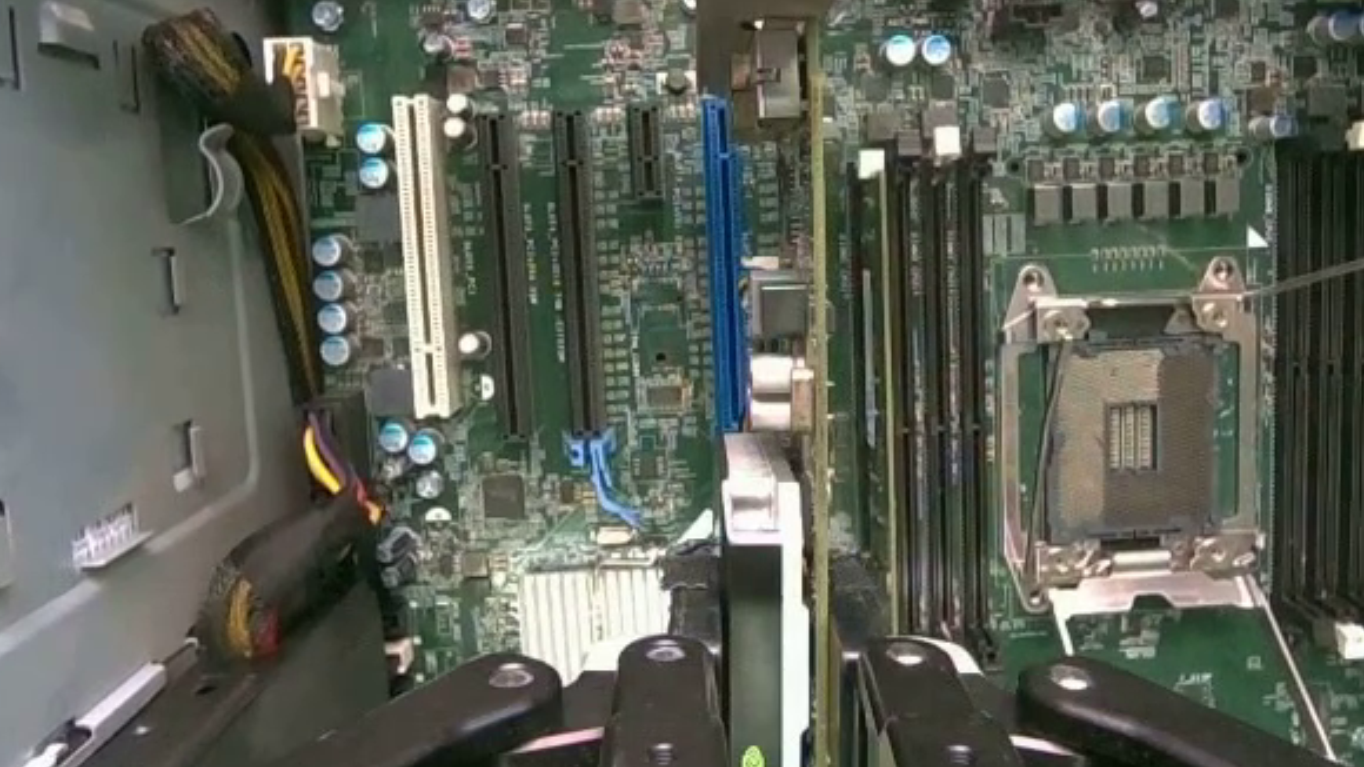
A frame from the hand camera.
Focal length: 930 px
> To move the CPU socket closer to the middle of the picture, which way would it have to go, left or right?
Left
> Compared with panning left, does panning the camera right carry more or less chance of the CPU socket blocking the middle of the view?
More
